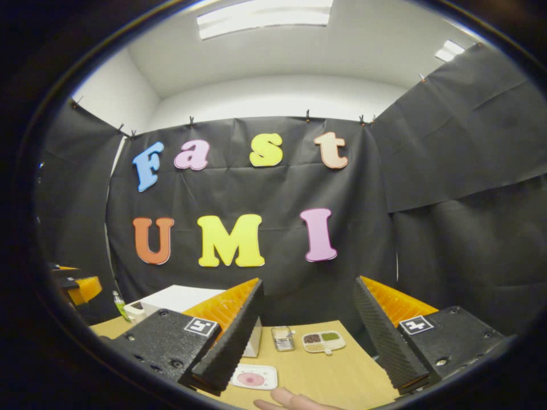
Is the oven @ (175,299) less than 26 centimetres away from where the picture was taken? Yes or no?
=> No.
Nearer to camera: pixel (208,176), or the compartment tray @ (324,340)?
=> The compartment tray @ (324,340).
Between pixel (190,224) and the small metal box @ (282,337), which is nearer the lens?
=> The small metal box @ (282,337).
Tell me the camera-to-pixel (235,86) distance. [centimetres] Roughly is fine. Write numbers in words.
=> One hundred fifty-six centimetres.
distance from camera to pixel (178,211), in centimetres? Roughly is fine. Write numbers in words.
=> Ninety-seven centimetres.
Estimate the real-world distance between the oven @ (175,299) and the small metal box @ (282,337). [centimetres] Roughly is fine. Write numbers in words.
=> Forty-six centimetres.
